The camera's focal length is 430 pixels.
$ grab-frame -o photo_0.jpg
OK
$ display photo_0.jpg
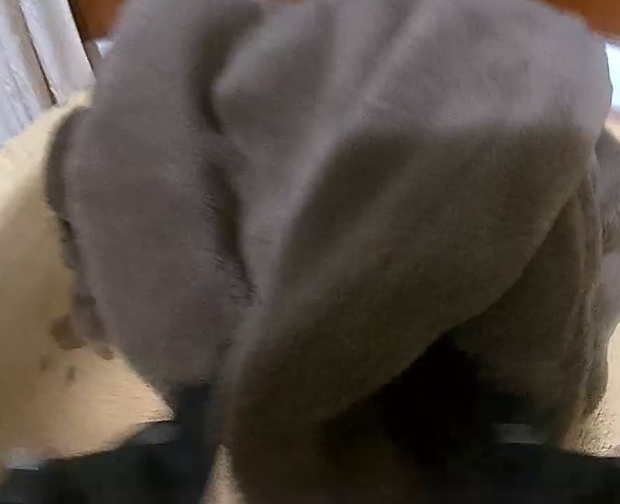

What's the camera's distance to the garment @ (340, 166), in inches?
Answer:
2.7
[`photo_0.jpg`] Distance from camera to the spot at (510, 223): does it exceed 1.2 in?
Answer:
yes
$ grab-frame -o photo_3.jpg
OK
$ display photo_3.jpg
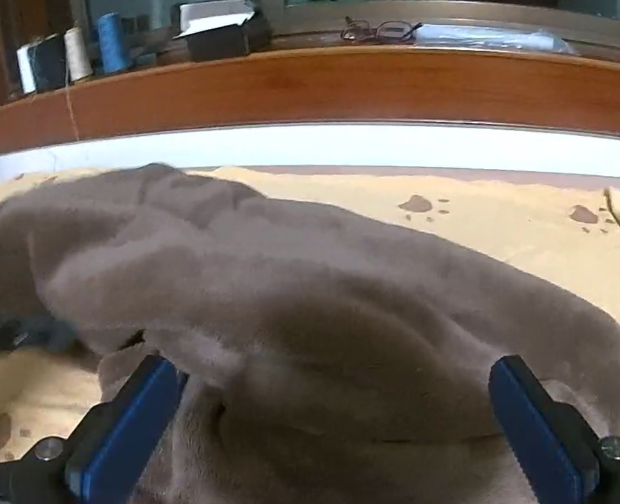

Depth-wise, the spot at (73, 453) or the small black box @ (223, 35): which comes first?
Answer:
spot at (73, 453)
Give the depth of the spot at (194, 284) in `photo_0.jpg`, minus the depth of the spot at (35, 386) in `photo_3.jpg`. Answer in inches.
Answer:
-8.1
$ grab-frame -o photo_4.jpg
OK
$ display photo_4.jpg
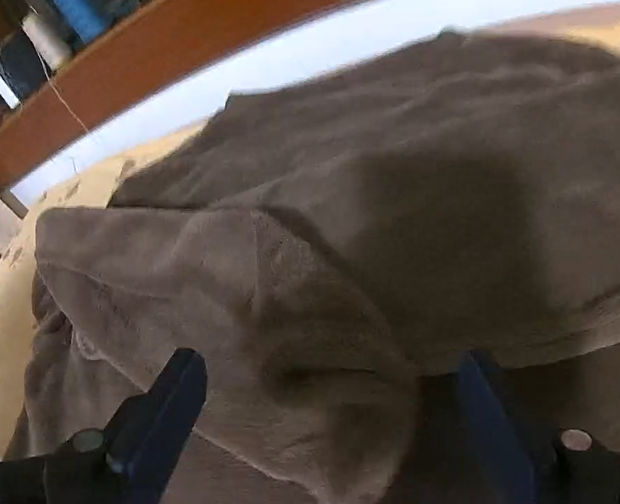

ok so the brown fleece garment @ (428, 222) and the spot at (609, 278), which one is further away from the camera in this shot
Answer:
brown fleece garment @ (428, 222)
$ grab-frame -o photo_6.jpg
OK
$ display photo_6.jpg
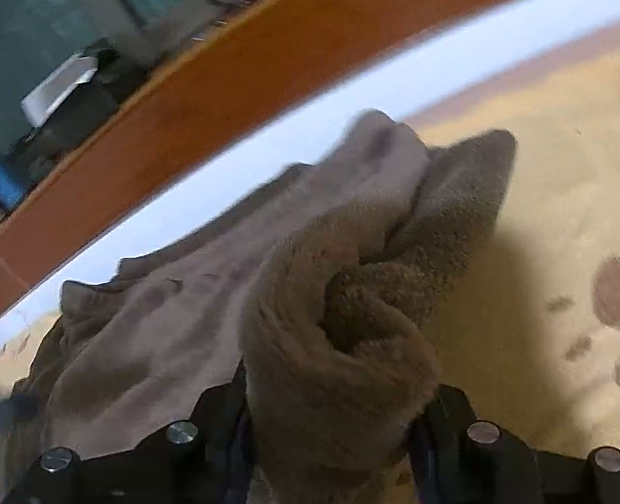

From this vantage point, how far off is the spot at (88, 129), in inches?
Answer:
18.3
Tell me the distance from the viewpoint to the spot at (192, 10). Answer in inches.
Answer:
17.3
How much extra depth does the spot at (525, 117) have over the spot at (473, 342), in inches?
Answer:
4.1
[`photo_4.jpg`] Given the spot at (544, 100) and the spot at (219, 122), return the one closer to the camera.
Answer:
spot at (544, 100)
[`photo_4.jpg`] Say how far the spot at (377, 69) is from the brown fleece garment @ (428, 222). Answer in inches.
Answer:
8.3
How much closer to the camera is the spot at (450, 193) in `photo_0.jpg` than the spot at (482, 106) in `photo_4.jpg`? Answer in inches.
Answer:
8.4
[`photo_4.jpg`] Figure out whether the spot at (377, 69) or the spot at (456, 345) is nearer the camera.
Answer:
spot at (456, 345)
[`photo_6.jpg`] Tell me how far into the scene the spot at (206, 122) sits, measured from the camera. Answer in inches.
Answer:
18.2
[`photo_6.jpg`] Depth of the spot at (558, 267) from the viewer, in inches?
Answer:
7.1
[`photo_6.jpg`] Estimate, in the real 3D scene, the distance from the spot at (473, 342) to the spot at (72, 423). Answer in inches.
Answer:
9.9
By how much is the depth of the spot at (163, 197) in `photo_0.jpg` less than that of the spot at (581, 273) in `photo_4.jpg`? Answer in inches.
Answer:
3.6
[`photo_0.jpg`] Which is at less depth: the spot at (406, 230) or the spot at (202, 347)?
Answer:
spot at (406, 230)
